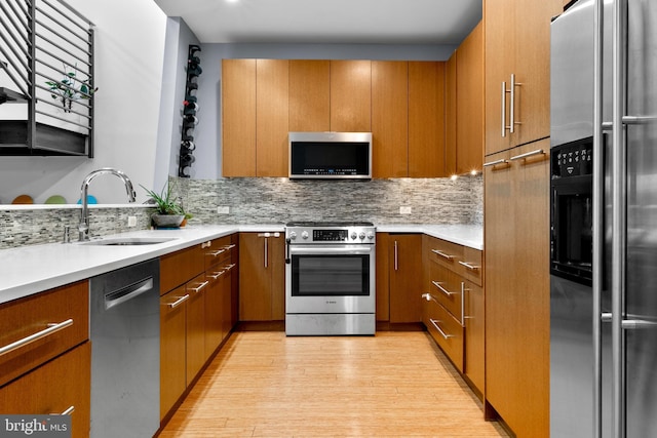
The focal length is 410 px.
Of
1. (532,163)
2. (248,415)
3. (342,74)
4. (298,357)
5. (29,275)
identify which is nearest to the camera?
(29,275)

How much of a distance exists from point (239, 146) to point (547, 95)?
9.33 feet

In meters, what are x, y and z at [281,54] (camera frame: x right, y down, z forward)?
(-0.47, -1.64, 4.07)

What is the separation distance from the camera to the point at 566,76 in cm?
129

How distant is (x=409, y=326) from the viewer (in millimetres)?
3672

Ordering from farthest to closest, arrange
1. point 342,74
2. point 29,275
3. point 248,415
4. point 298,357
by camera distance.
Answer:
point 342,74 → point 298,357 → point 248,415 → point 29,275

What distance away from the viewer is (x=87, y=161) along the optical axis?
10.8 ft

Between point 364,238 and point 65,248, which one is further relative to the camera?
point 364,238

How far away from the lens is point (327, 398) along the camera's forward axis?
2.34m

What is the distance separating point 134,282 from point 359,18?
293cm

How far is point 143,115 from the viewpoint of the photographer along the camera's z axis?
3.42m

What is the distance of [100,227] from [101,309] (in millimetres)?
1339

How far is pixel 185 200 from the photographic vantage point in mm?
4008

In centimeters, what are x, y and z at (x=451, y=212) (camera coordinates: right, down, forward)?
(125, -6, 416)

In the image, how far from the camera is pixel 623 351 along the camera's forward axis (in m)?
1.01

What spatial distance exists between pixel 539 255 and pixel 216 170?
3259mm

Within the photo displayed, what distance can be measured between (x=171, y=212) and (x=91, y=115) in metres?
0.96

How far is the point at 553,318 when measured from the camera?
1374 mm

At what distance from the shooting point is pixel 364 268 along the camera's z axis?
3.52 meters

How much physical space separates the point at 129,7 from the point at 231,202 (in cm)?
188

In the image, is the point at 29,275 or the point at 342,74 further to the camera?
the point at 342,74

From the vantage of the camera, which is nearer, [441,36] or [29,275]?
[29,275]

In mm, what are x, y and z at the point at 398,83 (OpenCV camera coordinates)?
(657, -1266, 3811)
